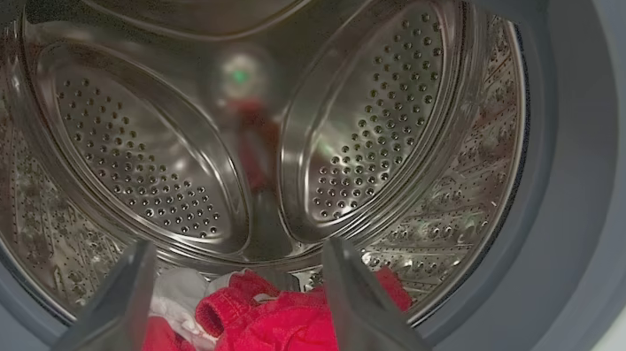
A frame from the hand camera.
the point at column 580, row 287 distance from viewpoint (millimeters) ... 196
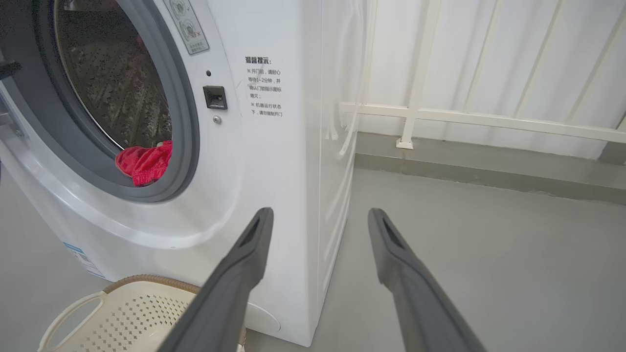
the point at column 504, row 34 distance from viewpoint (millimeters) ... 891
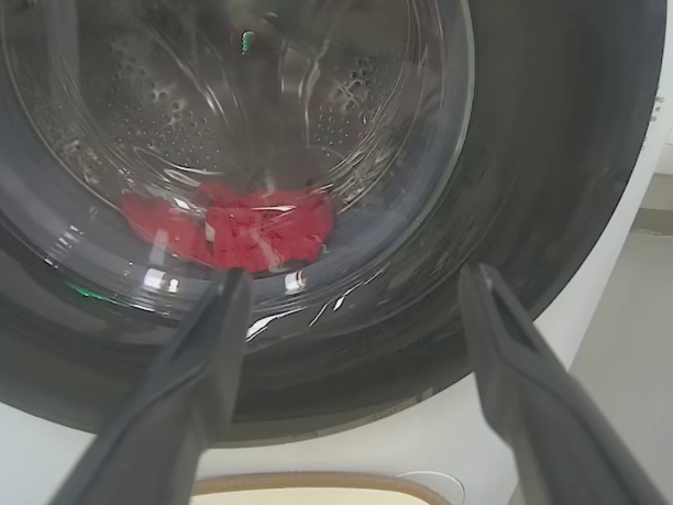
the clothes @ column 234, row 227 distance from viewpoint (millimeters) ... 425
